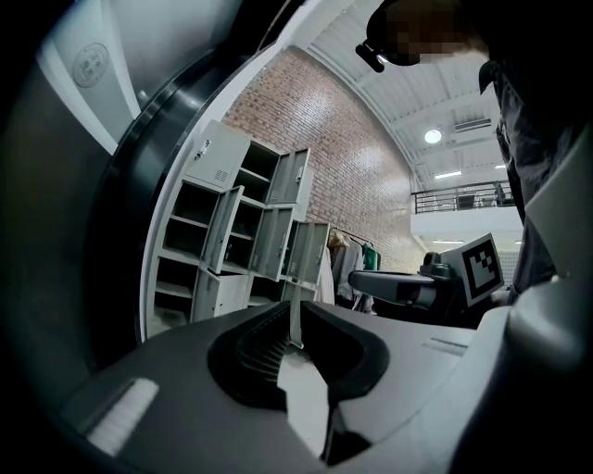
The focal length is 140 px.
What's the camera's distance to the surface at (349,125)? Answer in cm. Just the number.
239.3
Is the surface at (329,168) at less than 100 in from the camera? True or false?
true
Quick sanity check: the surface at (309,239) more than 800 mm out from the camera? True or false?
true
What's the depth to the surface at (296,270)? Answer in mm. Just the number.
991
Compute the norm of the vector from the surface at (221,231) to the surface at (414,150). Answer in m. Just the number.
6.888
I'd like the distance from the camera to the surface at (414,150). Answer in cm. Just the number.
402.3
